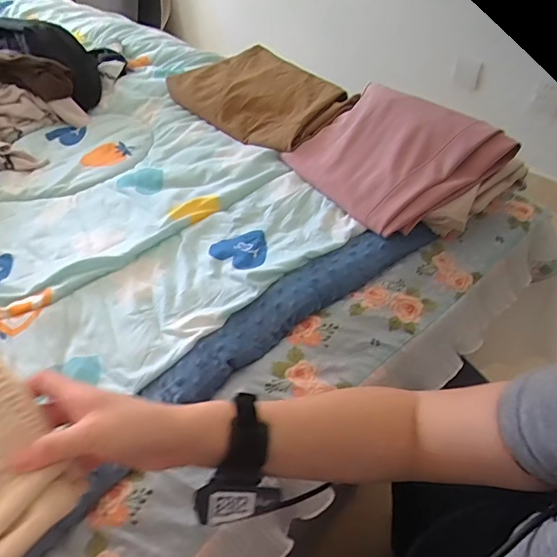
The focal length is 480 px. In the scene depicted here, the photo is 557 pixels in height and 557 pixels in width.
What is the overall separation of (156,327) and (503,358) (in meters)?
0.730

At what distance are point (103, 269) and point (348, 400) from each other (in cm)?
40.0

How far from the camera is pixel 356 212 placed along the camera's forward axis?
704mm

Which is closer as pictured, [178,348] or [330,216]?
[178,348]

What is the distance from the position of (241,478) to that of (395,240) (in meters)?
0.404

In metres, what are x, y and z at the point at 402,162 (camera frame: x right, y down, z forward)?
(0.178, -0.166, 0.685)

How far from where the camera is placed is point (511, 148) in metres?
0.658

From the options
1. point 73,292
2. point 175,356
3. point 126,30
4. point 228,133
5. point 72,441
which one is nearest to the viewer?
point 72,441

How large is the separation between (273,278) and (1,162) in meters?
0.606

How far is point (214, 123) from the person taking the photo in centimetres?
96.5

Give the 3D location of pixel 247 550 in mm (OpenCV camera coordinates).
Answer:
(-31, 274, 479)

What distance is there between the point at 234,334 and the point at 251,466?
201 mm

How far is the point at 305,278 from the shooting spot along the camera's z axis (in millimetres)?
620

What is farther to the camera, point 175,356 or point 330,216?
point 330,216

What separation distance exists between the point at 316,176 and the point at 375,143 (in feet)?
0.339

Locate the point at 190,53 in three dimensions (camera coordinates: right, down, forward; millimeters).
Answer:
(-199, -506, 1075)

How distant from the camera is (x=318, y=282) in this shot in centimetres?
62.4

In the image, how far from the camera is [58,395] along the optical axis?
0.389 m

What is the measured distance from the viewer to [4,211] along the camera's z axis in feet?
2.641

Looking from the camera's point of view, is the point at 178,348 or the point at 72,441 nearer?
the point at 72,441

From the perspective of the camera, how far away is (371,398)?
16.70 inches

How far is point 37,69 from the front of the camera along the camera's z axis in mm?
976

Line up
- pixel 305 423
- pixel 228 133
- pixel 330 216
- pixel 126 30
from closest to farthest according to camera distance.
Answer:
pixel 305 423 → pixel 330 216 → pixel 228 133 → pixel 126 30
